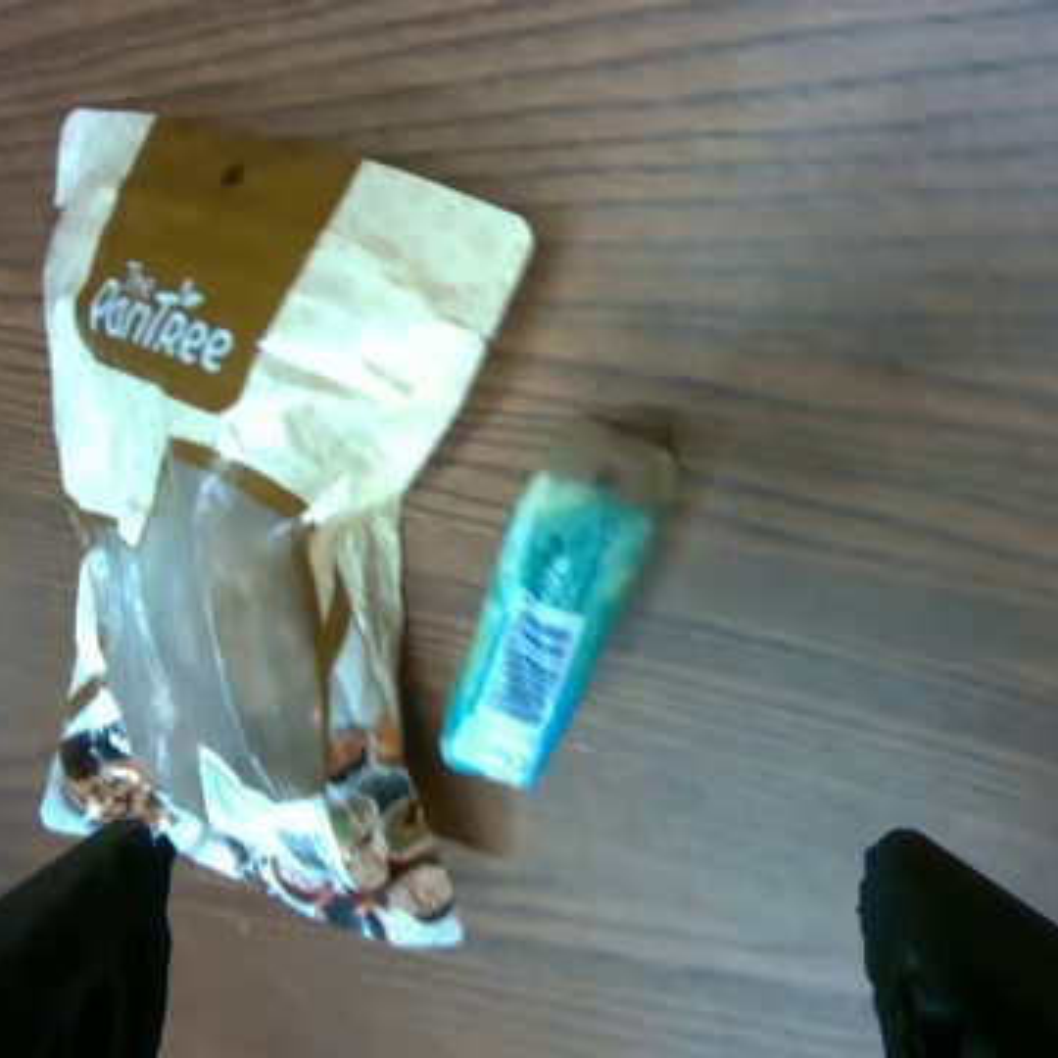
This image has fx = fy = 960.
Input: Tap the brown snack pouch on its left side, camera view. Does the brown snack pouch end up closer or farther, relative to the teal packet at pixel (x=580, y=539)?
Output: closer
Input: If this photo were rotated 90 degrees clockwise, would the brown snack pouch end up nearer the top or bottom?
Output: top
